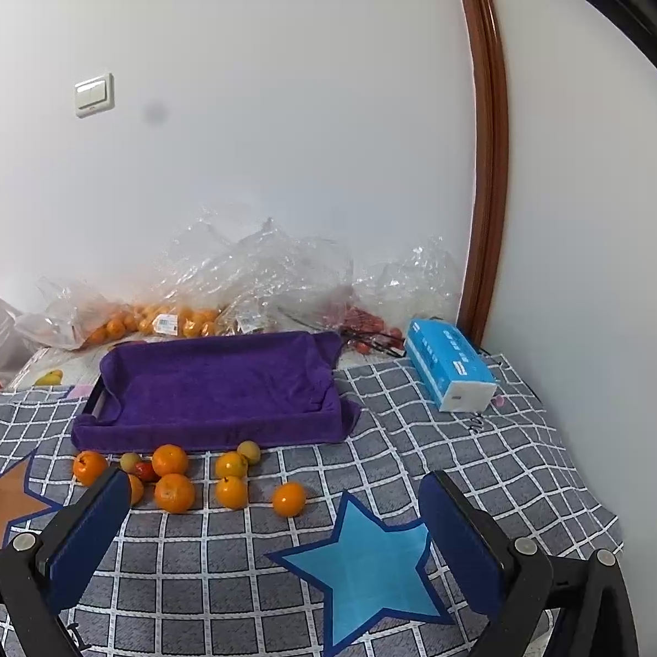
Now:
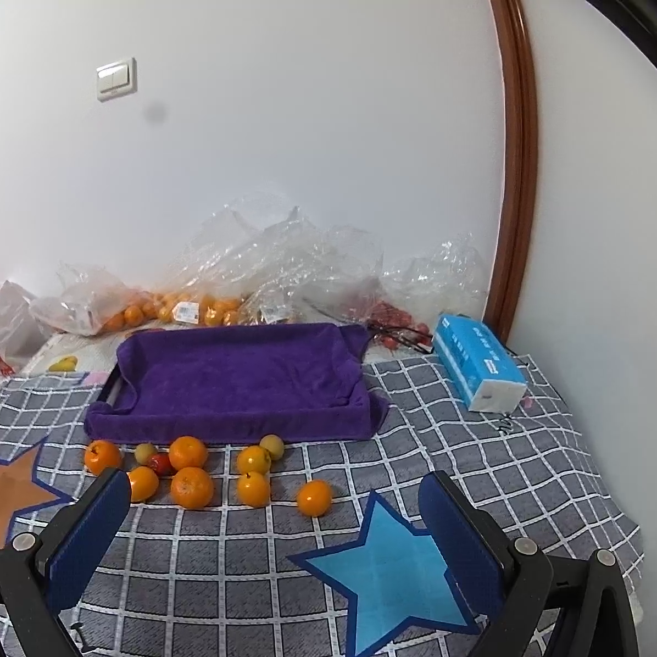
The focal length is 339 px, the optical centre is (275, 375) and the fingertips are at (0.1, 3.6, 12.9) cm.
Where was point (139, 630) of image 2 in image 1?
[131, 627]
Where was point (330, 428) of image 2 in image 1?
[304, 432]
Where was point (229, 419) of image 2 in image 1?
[208, 427]
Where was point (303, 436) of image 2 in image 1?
[278, 441]
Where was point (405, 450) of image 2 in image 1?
[376, 451]
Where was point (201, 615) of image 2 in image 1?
[187, 611]
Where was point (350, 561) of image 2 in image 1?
[324, 557]
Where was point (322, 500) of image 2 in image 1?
[296, 501]
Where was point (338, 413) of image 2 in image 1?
[311, 418]
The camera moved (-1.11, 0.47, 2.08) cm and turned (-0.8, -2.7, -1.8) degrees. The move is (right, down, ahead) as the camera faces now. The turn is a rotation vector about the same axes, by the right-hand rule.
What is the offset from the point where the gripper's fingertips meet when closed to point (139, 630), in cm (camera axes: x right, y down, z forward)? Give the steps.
Match in image 1: (131, 627)
Lens distortion: too large to triangulate
Depth by eye ≈ 19.7 cm
Right of the camera ≈ -10.8 cm
Down from the camera ≈ 20.3 cm
Offset = (right, down, depth) − fingertips = (-10.8, 20.3, 19.7) − (0.1, 3.6, 12.9) = (-10.9, 16.7, 6.8) cm
Between the fingers? no
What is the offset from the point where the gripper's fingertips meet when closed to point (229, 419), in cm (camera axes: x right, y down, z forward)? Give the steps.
Match in image 1: (208, 427)
Lens distortion: small
With the camera's turn undone = (208, 427) rotated by (0.8, 2.7, 1.8) degrees = (223, 420)
Shift in x = 223 − 229 = -6 px, too small to triangulate
Depth by eye ≈ 36.1 cm
Right of the camera = (x − centre x) × depth / focal length = (229 − 275) × 36.1 / 339 = -4.9 cm
Down from the camera = (y − centre y) × depth / focal length = (419 − 375) × 36.1 / 339 = 4.7 cm
Offset = (right, down, depth) − fingertips = (-4.9, 4.7, 36.1) − (0.1, 3.6, 12.9) = (-5.0, 1.1, 23.2) cm
Between the fingers? no
